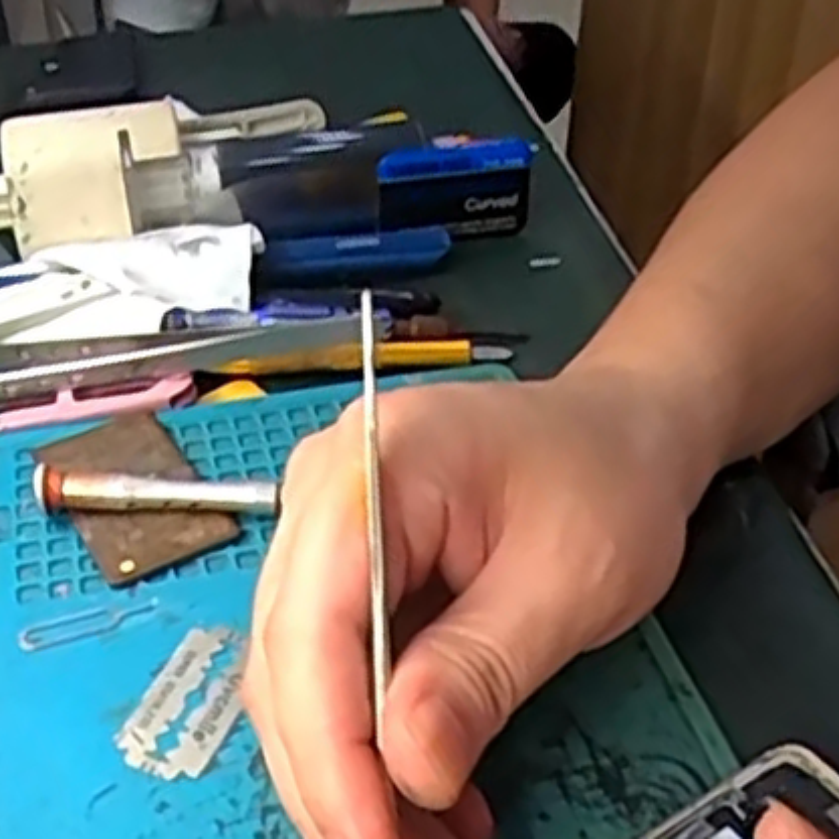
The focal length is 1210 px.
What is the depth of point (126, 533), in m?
0.322
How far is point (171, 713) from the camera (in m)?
0.270
